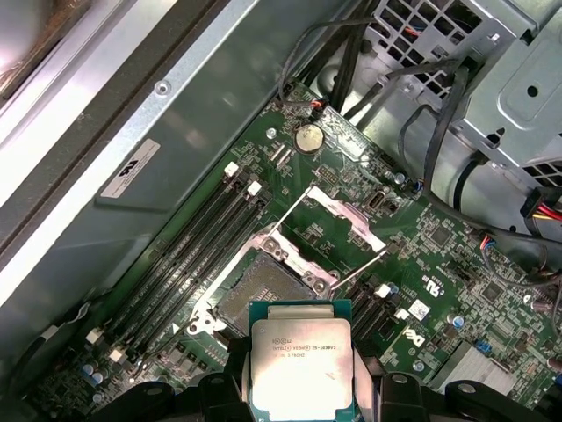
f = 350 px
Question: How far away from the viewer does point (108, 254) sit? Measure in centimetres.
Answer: 20.5

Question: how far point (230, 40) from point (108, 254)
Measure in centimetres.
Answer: 14.8

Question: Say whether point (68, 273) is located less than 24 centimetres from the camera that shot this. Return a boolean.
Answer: true

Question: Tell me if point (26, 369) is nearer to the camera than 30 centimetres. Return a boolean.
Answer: true

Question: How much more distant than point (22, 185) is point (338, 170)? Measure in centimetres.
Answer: 15.5

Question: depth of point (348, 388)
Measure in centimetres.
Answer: 14.1

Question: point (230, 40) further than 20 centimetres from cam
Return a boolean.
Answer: false

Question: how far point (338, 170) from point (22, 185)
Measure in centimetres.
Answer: 19.8

